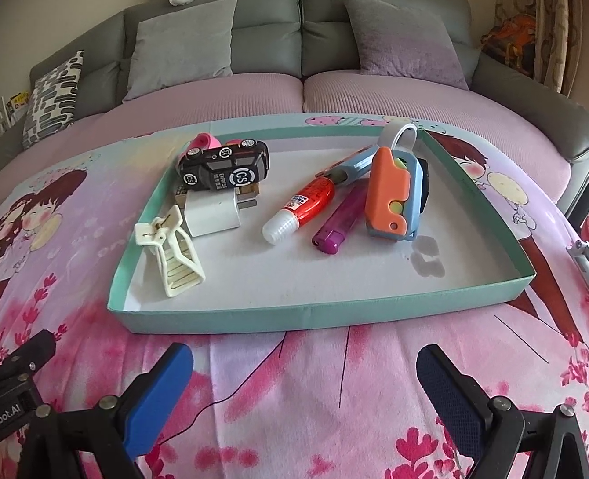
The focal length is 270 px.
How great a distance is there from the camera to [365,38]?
0.694 meters

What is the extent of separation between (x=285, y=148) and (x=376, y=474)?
0.316 m

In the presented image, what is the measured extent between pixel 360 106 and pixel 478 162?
289mm

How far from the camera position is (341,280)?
0.178m

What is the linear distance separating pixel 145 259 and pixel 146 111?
0.577 m

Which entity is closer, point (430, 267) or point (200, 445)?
point (200, 445)

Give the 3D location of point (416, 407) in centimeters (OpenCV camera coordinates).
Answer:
(6.6, 8.9, 11.4)

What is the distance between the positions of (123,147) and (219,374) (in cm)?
44.7

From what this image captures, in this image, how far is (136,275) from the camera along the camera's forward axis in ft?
0.593

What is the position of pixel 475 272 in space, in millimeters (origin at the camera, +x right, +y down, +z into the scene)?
(140, 22, 175)

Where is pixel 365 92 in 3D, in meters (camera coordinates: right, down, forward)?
(0.156, -0.336, 0.535)

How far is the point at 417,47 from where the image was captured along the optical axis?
672 millimetres

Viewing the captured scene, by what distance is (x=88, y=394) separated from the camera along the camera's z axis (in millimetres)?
117

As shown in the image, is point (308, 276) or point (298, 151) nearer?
point (308, 276)

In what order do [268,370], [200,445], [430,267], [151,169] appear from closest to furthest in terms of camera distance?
1. [200,445]
2. [268,370]
3. [430,267]
4. [151,169]

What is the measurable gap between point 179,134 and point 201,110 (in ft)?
0.504

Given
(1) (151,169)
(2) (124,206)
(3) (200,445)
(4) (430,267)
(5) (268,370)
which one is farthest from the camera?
(1) (151,169)

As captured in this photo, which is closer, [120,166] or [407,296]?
[407,296]

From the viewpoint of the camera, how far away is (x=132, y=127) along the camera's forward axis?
0.505m

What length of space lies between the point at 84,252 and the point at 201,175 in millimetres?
158

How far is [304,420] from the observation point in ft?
0.378

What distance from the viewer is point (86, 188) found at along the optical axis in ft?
1.004

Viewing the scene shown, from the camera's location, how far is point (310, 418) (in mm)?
116
